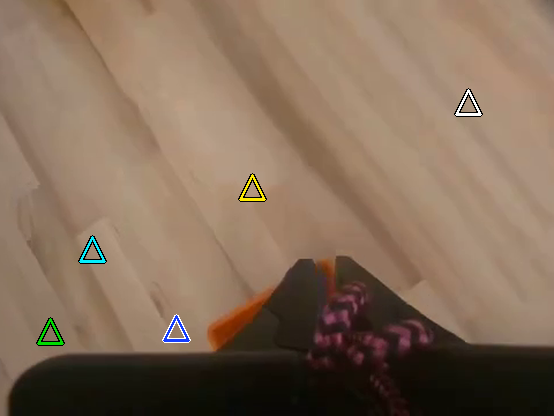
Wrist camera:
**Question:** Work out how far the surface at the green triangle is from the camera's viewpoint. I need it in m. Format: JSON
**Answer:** {"value_m": 0.402}

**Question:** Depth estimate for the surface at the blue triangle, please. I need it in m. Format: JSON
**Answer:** {"value_m": 0.375}

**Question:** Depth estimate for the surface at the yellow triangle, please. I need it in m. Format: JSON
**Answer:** {"value_m": 0.375}

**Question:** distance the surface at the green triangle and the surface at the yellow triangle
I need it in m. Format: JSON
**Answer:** {"value_m": 0.266}

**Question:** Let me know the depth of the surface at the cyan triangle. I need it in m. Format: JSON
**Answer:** {"value_m": 0.402}

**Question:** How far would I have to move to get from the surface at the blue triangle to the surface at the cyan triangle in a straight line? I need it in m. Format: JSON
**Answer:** {"value_m": 0.125}

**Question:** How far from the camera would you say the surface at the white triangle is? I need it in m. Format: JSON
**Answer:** {"value_m": 0.341}

